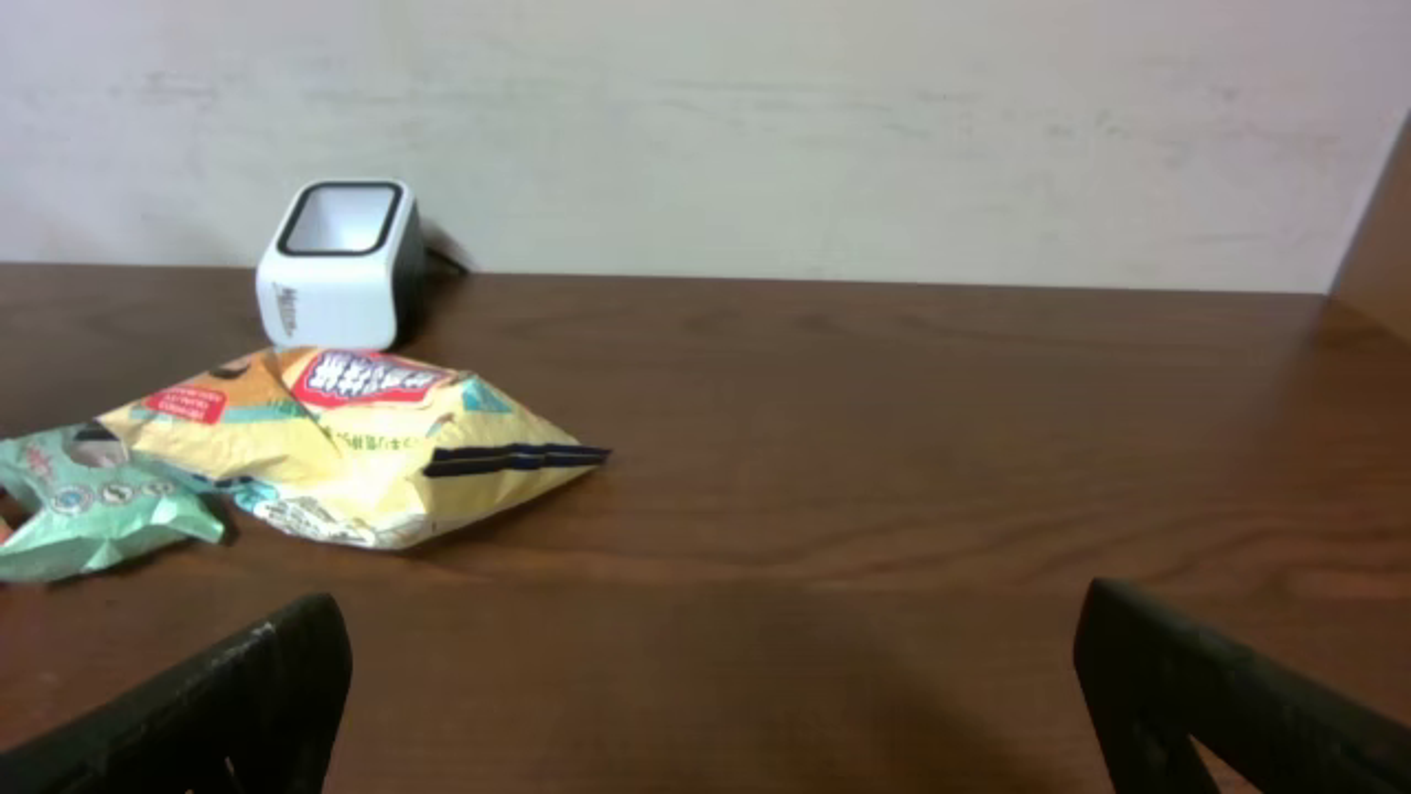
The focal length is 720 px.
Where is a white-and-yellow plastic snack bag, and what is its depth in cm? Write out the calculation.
Location: (369, 448)
Edges: (109, 412), (570, 478)
Size in the image = √((570 - 109)² + (478 - 412)²) = 466 px
Real size ≈ 22.6 cm
Distance = focal length · real size / size in the image = 720 · 22.6 / 466 = 34.9 cm
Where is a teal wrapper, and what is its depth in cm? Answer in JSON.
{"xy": [111, 510], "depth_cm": 31.1}
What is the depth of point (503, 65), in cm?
52.9
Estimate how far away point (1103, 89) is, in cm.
53.2
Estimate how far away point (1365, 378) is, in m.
0.490
